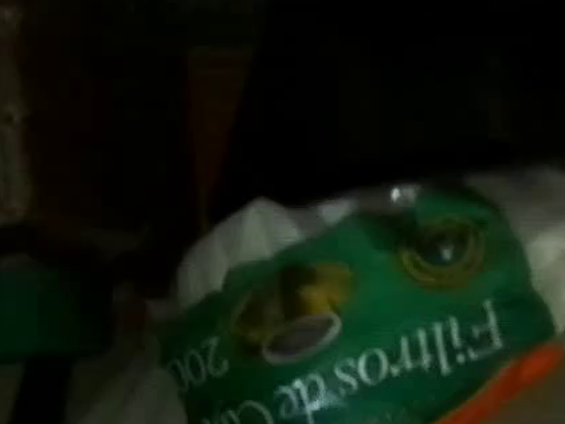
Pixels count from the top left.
- Which one is more in the foreground, the surface at column 50, row 70 or the surface at column 203, row 125?
- The surface at column 50, row 70 is closest.
- camera to the surface at column 171, row 396 distance pls
- 32.4 centimetres from the camera.
- depth of the surface at column 234, row 238
- Depth: 22.6 centimetres.
- Say the depth of the surface at column 204, row 342.
- 22.2 centimetres, roughly.
- How far back from the lens is the surface at column 541, row 421?
- It's roughly 49.5 centimetres from the lens.
- If I drew a straight line from the surface at column 204, row 342 to the surface at column 541, row 421, how long would it be?
- Approximately 31.6 centimetres.
- How far away from the viewer does the surface at column 23, row 106 sit?
- Roughly 26.3 centimetres from the viewpoint.
